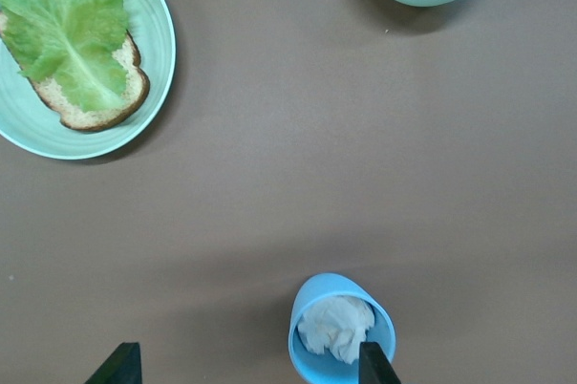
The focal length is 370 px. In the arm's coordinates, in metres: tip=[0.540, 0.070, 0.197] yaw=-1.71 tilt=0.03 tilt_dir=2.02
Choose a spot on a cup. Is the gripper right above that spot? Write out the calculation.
Cup: at (327, 373)
Spot straight below the gripper: (269, 251)
Error right in the image ≈ 0.048 m
Error up in the image ≈ -0.086 m
Image right, in the arm's axes = (cos(yaw), sin(yaw)) = (cos(-1.71), sin(-1.71)) = (-0.139, -0.990)
Image up, in the arm's axes = (-sin(yaw), cos(yaw)) = (0.990, -0.139)
Move = error right × image right + error up × image up = 0.048 × (-0.139, -0.990) + (-0.086) × (0.990, -0.139) = (-0.092, -0.036) m
Goal = tip + move = (0.540, 0.070) + (-0.092, -0.036) = (0.448, 0.034) m
Distance to move = √((-0.092)² + (-0.036)²) = 0.099 m
Lined up (within 0.02 m)? 0.099 ≥ 0.02, so no
